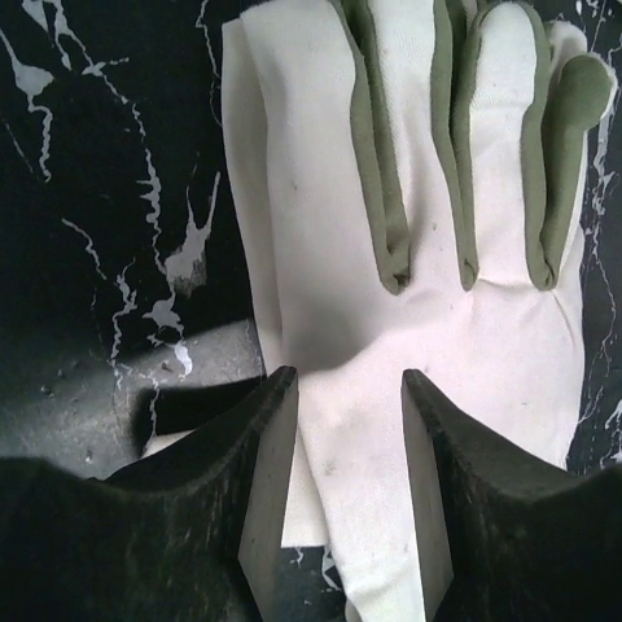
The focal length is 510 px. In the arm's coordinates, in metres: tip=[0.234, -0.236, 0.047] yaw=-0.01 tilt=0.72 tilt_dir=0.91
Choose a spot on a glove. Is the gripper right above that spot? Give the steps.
Glove: pixel (406, 135)
Where the gripper would land: (334, 366)
Offset right in the image ≈ 0.022 m
Offset up in the image ≈ 0.068 m
Image right, in the arm's axes = (cos(yaw), sin(yaw)) = (cos(-0.01), sin(-0.01)) = (1.000, -0.010)
Image up, in the arm's axes = (-sin(yaw), cos(yaw)) = (0.010, 1.000)
Move = offset right × image right + offset up × image up = 0.022 × (1.000, -0.010) + 0.068 × (0.010, 1.000) = (0.023, 0.068) m
New position = tip + move = (0.234, -0.236) + (0.023, 0.068) = (0.257, -0.168) m
Distance to move = √(0.023² + 0.068²) = 0.072 m
Lined up (within 0.02 m)? 0.072 ≥ 0.02, so no
